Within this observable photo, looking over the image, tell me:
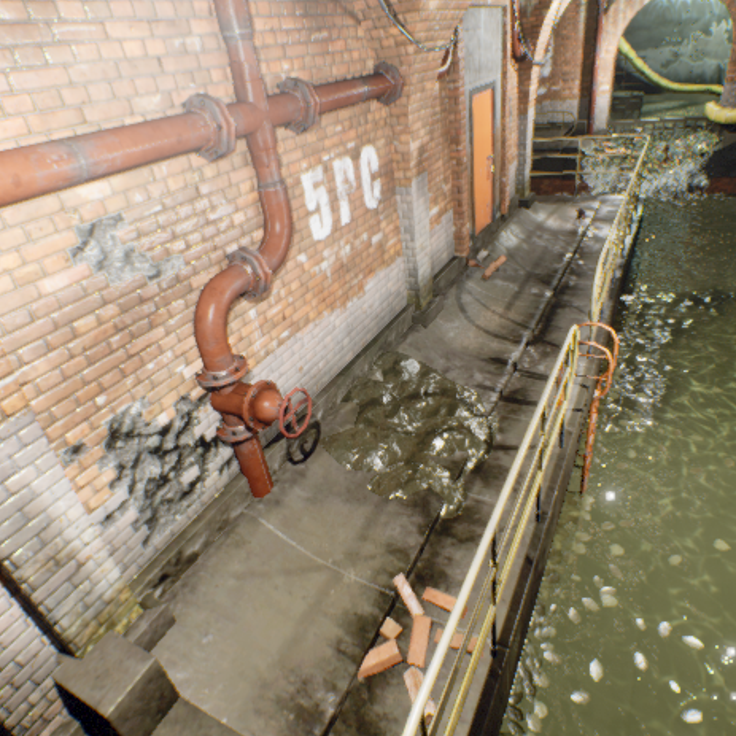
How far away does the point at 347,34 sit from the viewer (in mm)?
4649

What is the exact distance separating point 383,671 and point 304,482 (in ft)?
5.43

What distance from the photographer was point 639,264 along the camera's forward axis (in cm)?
1136

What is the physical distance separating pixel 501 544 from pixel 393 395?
259 centimetres

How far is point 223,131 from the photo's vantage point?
3212 millimetres

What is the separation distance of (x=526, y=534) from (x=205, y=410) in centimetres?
276

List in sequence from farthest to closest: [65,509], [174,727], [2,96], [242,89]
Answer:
[242,89]
[174,727]
[65,509]
[2,96]

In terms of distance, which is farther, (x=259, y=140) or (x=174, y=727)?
(x=259, y=140)

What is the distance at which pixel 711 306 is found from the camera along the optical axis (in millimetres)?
16051

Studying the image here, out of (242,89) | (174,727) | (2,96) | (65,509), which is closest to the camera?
(2,96)

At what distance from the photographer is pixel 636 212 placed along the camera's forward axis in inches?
415

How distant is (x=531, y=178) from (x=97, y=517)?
56.3 feet

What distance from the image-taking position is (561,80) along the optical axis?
1712cm

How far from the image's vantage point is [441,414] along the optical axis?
5.35 meters

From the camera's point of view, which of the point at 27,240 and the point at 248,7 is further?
the point at 248,7

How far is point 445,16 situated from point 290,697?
6000 mm

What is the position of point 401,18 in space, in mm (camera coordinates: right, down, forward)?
(304, -3158, 4622)

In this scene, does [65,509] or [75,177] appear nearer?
[75,177]

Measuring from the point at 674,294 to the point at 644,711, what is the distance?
43.7 feet

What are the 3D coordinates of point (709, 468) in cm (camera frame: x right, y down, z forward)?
(752, 221, 1110)

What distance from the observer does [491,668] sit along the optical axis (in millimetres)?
3326

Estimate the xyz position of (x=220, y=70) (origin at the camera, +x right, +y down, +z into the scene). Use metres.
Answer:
(-1.00, -2.01, 3.46)

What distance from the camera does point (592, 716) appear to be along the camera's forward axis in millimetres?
7077
